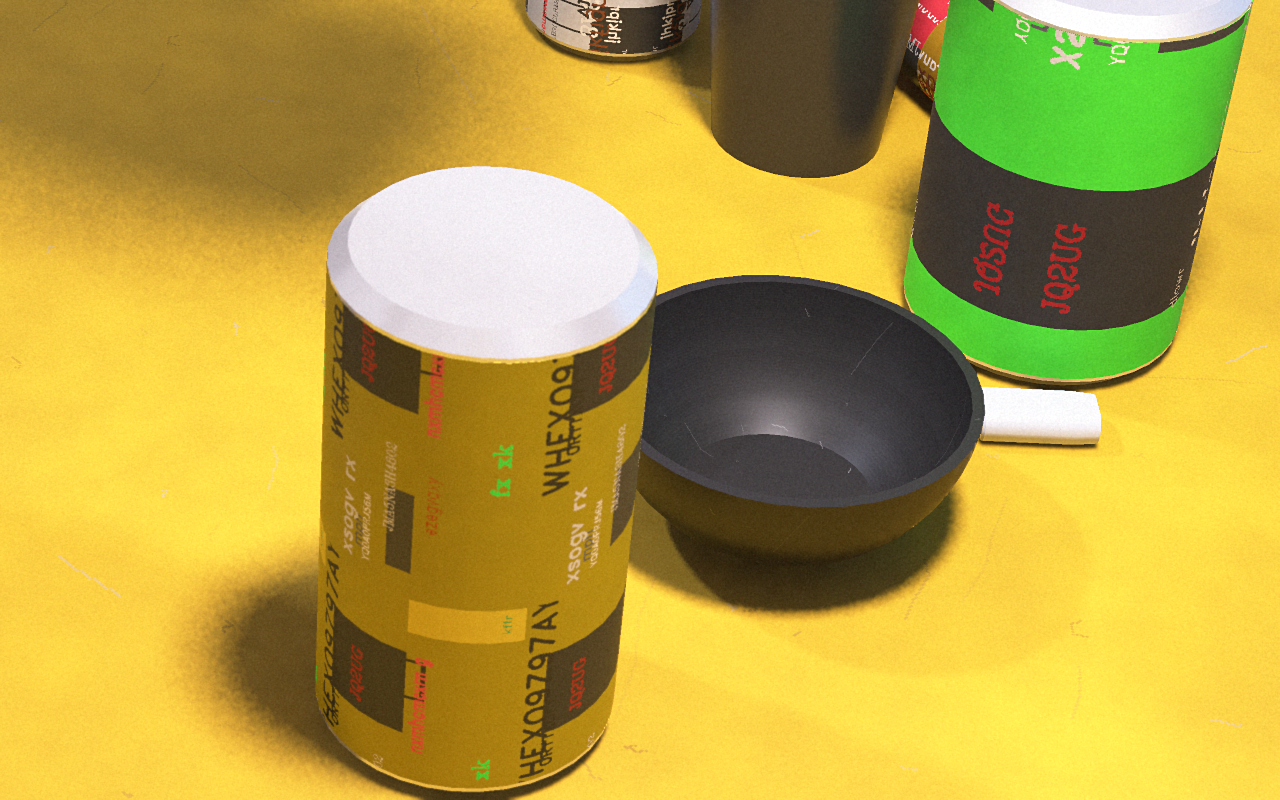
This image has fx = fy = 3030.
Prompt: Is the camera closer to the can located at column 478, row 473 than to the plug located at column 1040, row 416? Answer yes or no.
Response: yes

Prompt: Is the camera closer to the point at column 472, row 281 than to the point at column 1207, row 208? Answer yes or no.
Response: yes

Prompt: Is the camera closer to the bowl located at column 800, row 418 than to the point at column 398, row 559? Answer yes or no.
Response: no

